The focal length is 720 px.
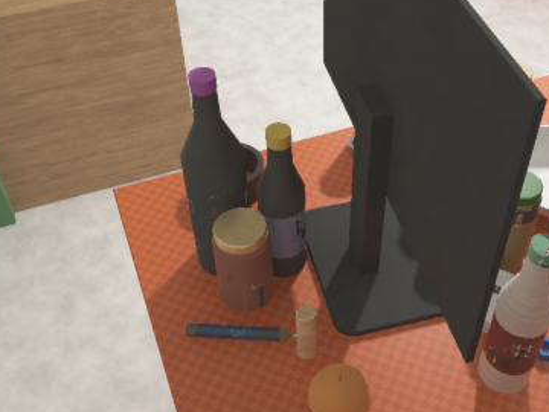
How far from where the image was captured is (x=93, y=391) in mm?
1706

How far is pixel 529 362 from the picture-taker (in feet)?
2.599

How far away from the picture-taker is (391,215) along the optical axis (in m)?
1.025

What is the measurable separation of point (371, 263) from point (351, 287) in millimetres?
41

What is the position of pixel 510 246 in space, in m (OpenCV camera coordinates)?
(0.305, 0.053, 0.918)

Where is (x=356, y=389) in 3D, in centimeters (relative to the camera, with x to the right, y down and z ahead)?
(8.9, 19.8, 78.2)

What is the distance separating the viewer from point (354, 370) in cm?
80.2

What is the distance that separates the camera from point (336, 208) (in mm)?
1039

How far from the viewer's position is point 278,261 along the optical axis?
3.104 ft

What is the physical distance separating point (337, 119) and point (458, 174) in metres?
1.745

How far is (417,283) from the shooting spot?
940 mm

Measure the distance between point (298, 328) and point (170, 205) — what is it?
325 mm

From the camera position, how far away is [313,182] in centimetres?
109.2

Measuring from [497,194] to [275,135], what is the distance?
0.327 m

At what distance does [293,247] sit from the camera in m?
0.930

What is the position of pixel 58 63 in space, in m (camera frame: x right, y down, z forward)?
(-0.535, -0.356, 1.830)
